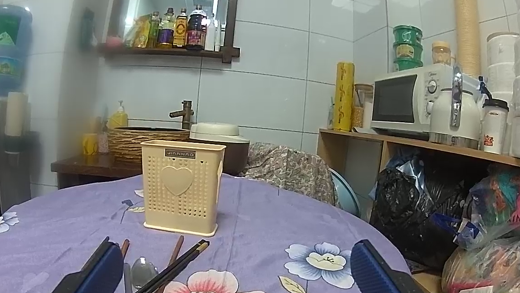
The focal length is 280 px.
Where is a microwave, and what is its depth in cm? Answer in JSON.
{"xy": [404, 95], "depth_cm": 91.3}
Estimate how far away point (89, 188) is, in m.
0.66
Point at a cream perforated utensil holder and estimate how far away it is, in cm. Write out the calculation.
Position in the image: (181, 174)
Edge pixels: (143, 183), (218, 191)
Size in the image = sqrt((218 - 143)^2 + (191 - 183)^2) = 75 px
Physical size ≈ 13.2 cm
Distance from the camera = focal length * physical size / size in the image = 280 * 13.2 / 75 = 49.3 cm
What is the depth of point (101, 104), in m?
1.40
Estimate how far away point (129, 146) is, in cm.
104.1
